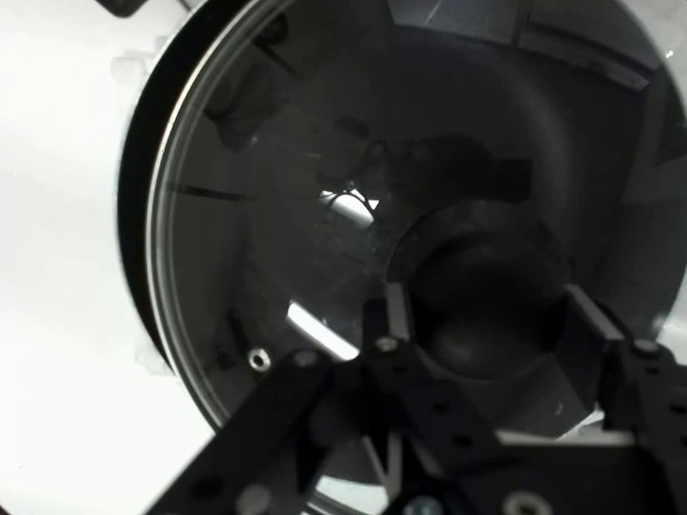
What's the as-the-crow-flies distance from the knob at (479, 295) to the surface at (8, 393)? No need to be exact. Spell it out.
Thirty-eight centimetres.
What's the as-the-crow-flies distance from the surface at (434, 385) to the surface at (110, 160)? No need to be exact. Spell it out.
Thirty-one centimetres.
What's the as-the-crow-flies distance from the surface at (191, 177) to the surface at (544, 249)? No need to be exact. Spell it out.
Fifteen centimetres.
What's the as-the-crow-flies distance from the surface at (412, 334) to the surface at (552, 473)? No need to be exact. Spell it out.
Five centimetres.
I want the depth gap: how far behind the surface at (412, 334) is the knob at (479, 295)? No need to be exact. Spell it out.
Two centimetres.
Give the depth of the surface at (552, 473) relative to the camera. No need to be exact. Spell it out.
Nine centimetres.
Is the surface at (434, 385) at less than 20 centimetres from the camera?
Yes.
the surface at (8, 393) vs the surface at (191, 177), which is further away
The surface at (8, 393).
